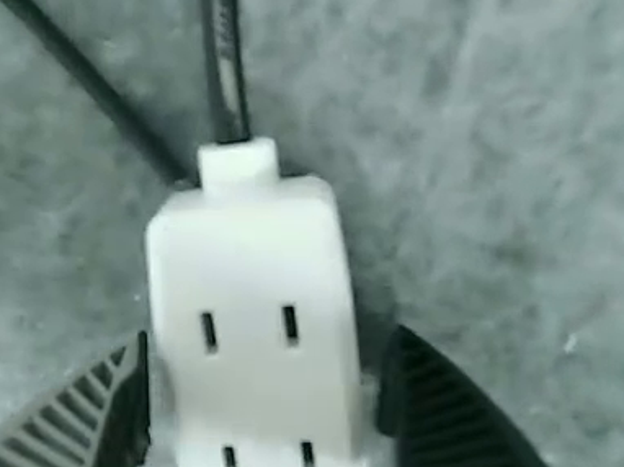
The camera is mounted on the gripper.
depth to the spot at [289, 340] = 0.106 meters.
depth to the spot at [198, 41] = 0.115 meters.
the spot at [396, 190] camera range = 0.120 meters.
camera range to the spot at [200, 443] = 0.107 meters.
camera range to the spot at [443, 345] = 0.127 meters.
